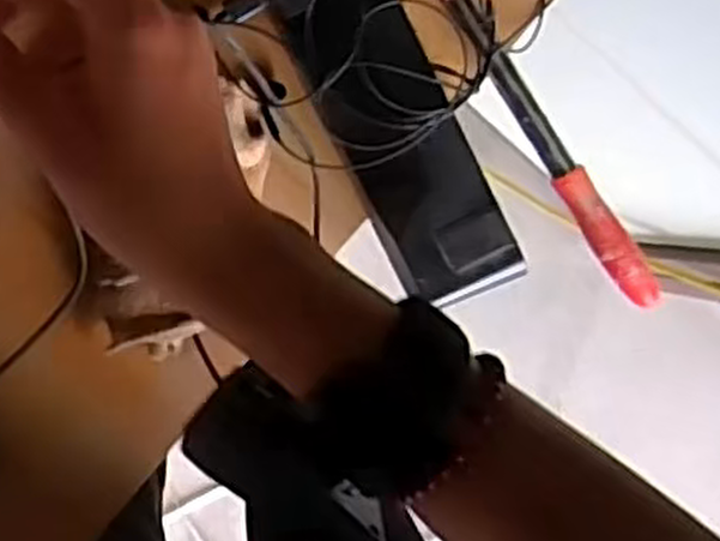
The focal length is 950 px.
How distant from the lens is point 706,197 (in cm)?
106.6

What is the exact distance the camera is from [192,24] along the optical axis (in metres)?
0.27

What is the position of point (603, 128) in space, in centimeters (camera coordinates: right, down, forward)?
(26.2, -16.0, 108.2)

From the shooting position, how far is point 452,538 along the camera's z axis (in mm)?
296

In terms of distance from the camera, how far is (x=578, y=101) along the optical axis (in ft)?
3.50

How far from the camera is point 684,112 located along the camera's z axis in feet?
3.19

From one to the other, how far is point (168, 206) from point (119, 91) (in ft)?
0.12

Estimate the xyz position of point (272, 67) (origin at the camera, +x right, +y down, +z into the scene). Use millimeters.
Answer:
(-50, -116, 529)

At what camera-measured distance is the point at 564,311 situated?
4.610 feet

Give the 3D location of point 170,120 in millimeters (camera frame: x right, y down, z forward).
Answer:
(-55, -43, 266)

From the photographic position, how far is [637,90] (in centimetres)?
99.2

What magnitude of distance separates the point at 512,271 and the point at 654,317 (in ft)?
3.23

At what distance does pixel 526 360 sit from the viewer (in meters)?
1.41

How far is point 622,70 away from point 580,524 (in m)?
0.77

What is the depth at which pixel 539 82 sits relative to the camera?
1.07 meters
